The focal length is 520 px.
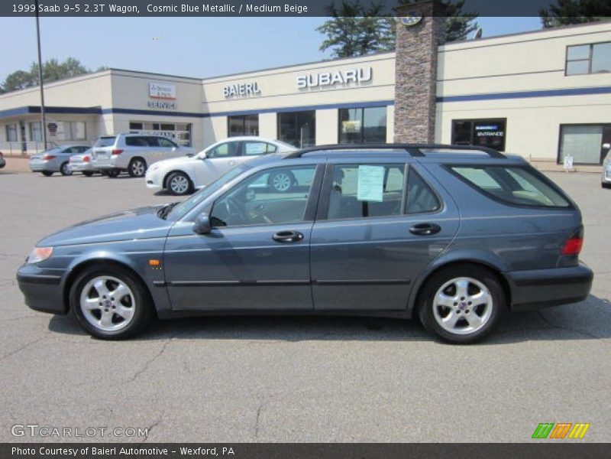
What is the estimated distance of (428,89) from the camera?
86.1 feet

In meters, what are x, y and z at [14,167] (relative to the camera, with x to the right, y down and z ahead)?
(-17.64, -3.78, 31.36)

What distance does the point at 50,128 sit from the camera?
110 feet

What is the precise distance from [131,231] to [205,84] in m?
35.6

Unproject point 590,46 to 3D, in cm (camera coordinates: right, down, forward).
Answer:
(1216, -780, 2202)

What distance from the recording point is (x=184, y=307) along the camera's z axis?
4289mm

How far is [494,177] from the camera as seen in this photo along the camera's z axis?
4438 millimetres

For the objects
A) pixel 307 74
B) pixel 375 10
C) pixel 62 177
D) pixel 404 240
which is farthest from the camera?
pixel 375 10

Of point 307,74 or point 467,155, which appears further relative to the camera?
point 307,74

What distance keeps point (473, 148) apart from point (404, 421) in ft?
8.81

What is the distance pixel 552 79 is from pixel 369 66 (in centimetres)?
968

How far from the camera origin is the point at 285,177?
4.42m

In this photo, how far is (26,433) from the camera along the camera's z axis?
9.74 feet

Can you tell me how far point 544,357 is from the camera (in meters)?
3.98

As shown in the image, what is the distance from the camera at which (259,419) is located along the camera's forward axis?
311 centimetres

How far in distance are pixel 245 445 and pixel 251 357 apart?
3.79 feet

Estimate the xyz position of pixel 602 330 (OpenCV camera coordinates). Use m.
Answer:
(2.60, 0.88, 4.52)

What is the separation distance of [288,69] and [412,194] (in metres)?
29.8

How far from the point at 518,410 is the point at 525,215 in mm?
1662

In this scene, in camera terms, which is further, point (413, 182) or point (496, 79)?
point (496, 79)

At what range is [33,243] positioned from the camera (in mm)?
8305

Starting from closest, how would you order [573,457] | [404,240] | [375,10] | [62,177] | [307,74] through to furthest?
[573,457]
[404,240]
[62,177]
[307,74]
[375,10]

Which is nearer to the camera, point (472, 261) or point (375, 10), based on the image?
point (472, 261)
